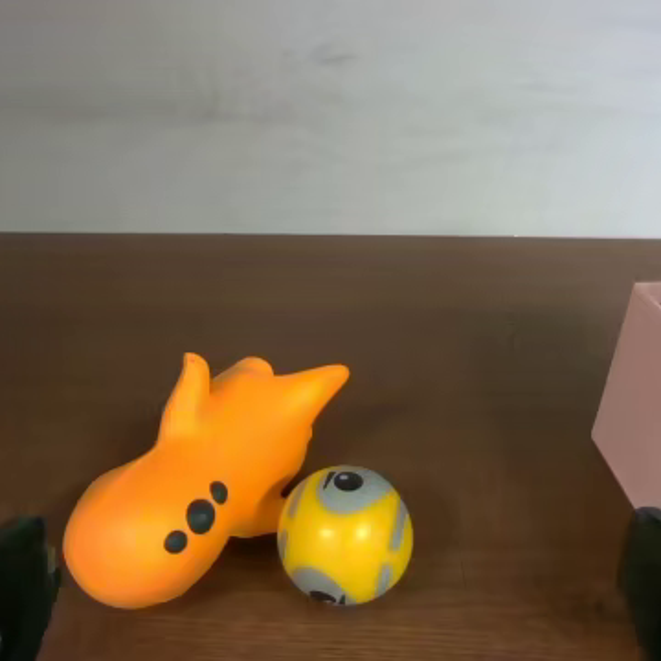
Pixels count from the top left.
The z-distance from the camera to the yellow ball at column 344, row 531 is 23 centimeters.
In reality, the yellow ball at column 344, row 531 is 6 centimeters wide.
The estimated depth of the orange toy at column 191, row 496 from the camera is 25 centimeters.
